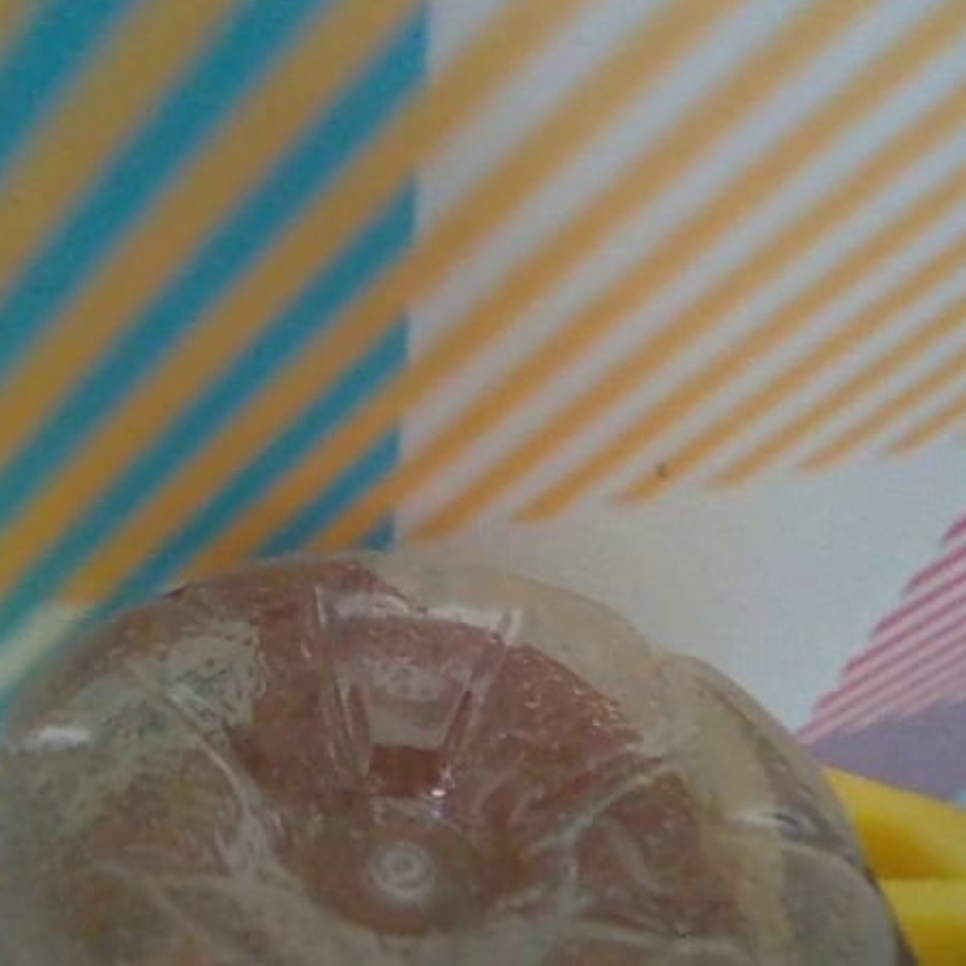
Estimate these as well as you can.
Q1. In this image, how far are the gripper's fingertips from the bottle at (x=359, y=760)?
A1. About 2.4 cm

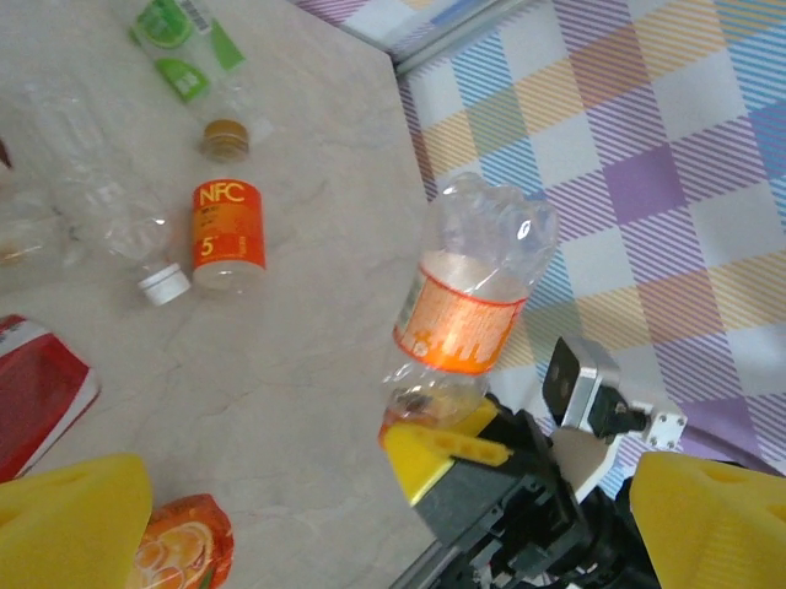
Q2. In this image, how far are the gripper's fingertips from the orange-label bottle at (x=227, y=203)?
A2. About 34.7 cm

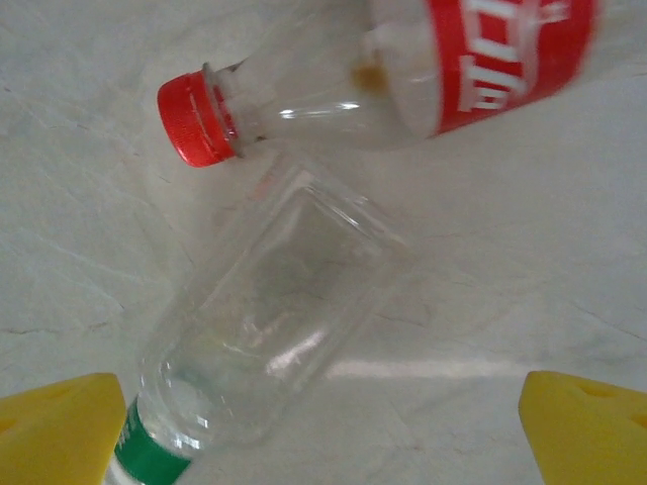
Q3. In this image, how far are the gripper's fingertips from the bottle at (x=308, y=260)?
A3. About 9.0 cm

